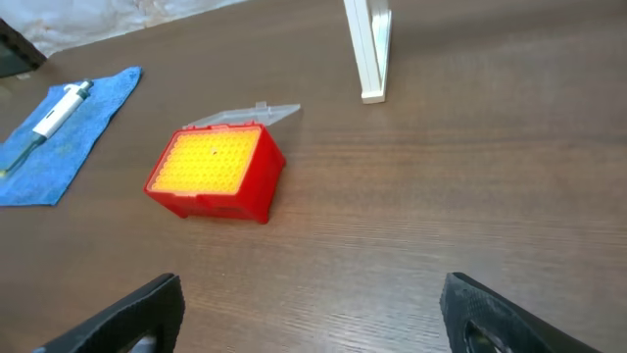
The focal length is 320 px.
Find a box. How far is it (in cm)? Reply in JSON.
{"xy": [217, 175], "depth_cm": 31.2}
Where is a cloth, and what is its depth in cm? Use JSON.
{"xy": [83, 132], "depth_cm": 58.0}
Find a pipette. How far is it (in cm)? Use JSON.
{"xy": [54, 110], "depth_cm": 63.1}
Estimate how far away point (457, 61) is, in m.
0.368
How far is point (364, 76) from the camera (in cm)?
35.6
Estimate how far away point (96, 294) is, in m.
0.359
